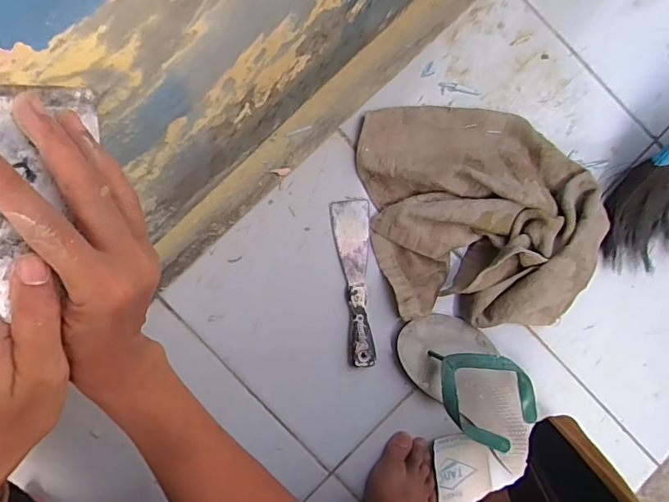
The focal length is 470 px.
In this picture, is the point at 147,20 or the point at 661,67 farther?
the point at 661,67

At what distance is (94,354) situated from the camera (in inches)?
9.77

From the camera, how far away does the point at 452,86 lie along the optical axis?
1.973 feet

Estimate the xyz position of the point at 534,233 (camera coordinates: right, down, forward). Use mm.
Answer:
(232, -20, 546)

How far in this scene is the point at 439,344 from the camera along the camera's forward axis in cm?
57.1

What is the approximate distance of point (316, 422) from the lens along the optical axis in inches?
22.42

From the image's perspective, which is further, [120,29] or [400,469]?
[400,469]

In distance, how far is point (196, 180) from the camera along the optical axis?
0.497m

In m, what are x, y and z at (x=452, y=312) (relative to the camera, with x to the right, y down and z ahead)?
(0.147, 0.076, 0.583)

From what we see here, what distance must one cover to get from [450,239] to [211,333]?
31.0cm

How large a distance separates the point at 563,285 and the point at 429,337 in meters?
0.164

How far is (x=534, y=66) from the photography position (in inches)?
24.11

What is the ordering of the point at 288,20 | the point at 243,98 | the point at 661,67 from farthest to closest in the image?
the point at 661,67 → the point at 243,98 → the point at 288,20

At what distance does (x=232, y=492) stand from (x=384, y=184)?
390mm

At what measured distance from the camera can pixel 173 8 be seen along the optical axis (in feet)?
0.823

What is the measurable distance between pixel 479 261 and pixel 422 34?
0.982ft

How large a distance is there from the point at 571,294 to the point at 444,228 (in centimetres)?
16.6

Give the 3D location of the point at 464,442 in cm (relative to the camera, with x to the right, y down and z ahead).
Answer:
(15.9, 23.4, 57.4)

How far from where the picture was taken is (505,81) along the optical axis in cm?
60.7

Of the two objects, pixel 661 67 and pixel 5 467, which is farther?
pixel 661 67

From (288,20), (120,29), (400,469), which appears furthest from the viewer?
(400,469)

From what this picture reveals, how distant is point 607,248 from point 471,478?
13.19 inches

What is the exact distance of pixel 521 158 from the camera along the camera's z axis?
1.887 feet
